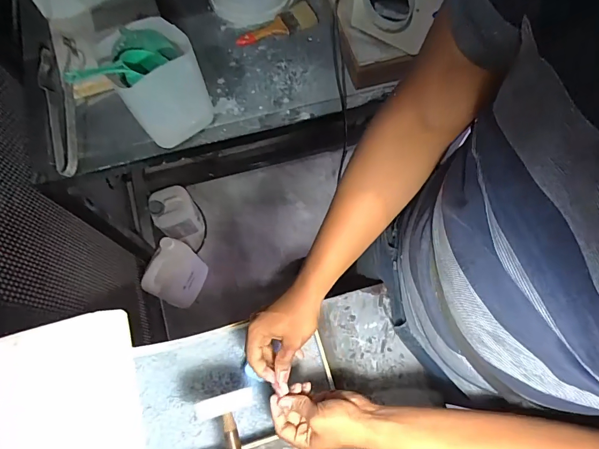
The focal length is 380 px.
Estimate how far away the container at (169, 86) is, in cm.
73.7
